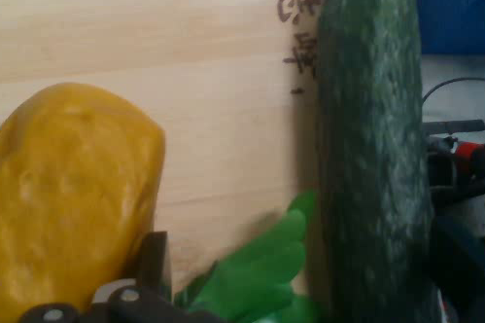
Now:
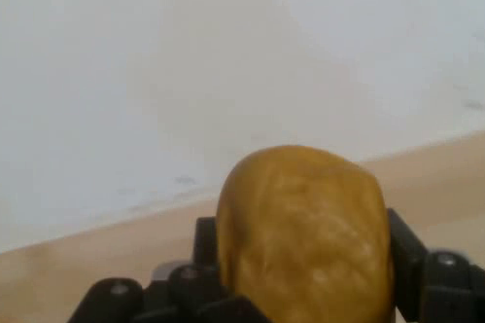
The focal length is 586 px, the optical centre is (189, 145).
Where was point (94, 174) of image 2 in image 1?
out of view
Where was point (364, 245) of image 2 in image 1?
moved
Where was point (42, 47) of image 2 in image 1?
out of view
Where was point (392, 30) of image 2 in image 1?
out of view
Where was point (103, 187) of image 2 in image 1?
out of view
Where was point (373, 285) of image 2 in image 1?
moved
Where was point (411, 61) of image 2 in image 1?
out of view
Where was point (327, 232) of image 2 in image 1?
moved
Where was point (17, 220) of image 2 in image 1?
out of view
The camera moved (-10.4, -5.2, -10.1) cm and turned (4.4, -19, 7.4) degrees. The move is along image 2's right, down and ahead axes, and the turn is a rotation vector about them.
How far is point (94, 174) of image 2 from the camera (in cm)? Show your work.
In image 1: out of view, so can't triangulate
Estimated depth ≈ 41.6 cm
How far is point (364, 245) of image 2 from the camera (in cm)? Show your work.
In image 1: it moved, so can't triangulate
Estimated depth ≈ 14.4 cm
